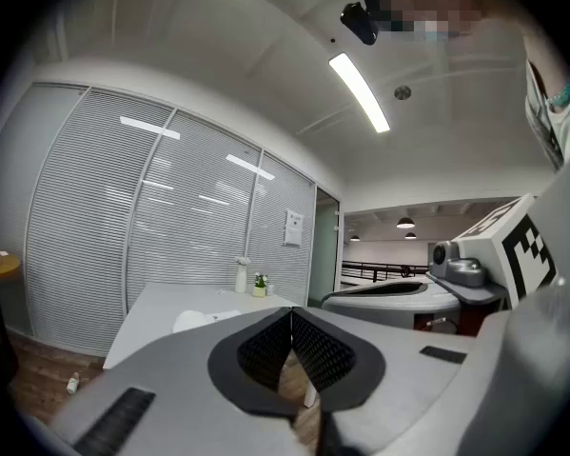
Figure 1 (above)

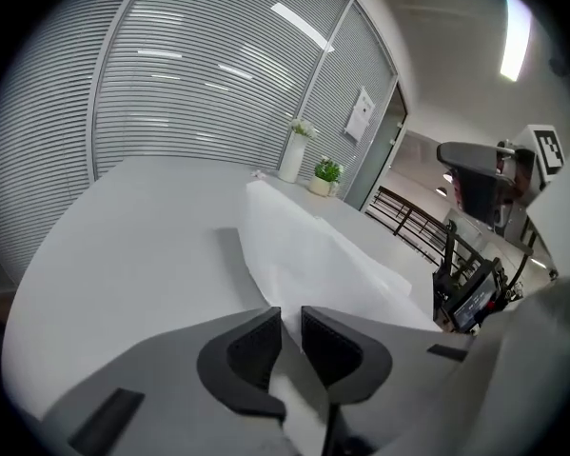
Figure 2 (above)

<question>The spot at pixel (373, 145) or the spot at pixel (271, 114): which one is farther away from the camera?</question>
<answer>the spot at pixel (373, 145)</answer>
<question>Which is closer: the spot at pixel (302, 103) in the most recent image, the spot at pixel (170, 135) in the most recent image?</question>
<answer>the spot at pixel (170, 135) in the most recent image</answer>
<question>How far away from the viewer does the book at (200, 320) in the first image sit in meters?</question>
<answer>0.54 metres</answer>
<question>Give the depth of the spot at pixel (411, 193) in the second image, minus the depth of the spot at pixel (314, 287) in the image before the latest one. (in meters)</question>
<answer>0.52 metres</answer>
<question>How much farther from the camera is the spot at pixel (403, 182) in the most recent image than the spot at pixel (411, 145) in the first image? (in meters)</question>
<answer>1.32 metres</answer>
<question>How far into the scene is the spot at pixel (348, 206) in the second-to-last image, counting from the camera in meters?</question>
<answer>3.09 metres</answer>
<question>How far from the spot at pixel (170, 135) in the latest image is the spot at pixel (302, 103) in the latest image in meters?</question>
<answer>0.80 metres</answer>
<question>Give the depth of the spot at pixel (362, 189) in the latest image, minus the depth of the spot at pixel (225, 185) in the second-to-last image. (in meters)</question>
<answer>0.96 metres</answer>
